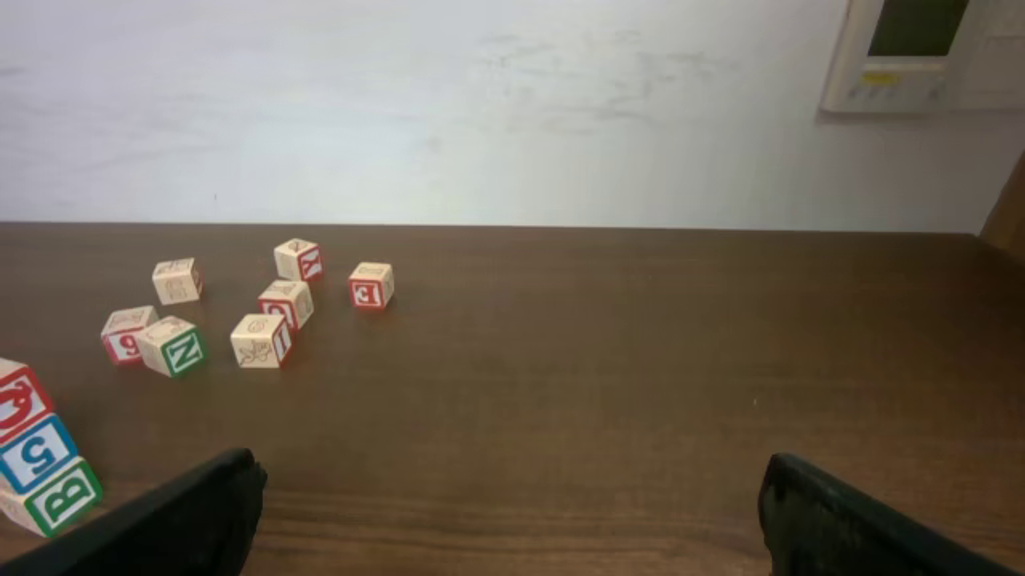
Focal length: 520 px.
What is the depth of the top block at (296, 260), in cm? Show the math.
Real size ~ 4.1 cm
Edges: (276, 260), (321, 260)
Size in pixels = 321 - 276 = 45 px
Distance from the camera = focal length * real size / size in pixels = 520 * 4.1 / 45 = 47.4 cm
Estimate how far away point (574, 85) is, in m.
0.547
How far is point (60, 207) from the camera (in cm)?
63.0
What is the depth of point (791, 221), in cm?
62.4
